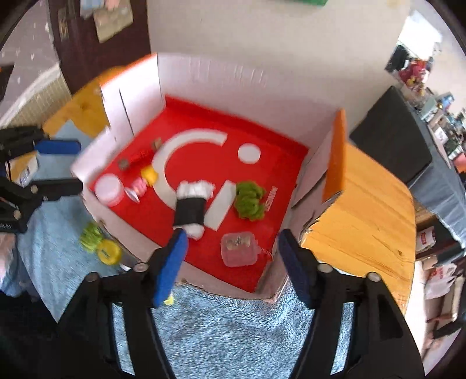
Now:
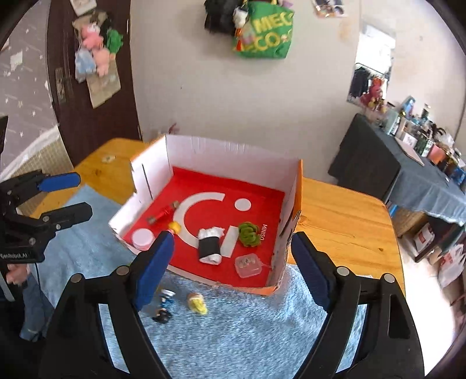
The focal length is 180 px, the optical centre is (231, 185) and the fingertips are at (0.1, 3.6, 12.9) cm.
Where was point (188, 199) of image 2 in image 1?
[176, 139]
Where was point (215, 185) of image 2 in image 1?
[217, 124]
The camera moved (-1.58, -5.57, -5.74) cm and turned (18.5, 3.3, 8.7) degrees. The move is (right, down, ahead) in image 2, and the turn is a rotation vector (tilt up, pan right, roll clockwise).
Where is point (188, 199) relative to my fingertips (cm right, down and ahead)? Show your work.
Match in image 1: (176, 139)
Lens distortion: too large to triangulate
Estimated depth ≈ 36.2 cm
Right of the camera ≈ -8.8 cm
Down from the camera ≈ 2.9 cm
From the fingertips = (right, down, depth) - fingertips = (-8.8, 2.9, 36.2) - (0.1, 3.6, 12.9) = (-8.9, -0.7, 23.3) cm
Between the fingers? no
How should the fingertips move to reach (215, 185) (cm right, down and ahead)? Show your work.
Match in image 1: (217, 124)
Lens distortion: too large to triangulate
Estimated depth ≈ 39.2 cm
Right of the camera = (x - centre x) × depth / focal length = (215 - 231) × 39.2 / 180 = -3.5 cm
Down from the camera = (y - centre y) × depth / focal length = (185 - 185) × 39.2 / 180 = 0.0 cm
From the fingertips = (right, down, depth) - fingertips = (-3.5, 0.0, 39.2) - (0.1, 3.6, 12.9) = (-3.6, -3.6, 26.3) cm
Between the fingers? no
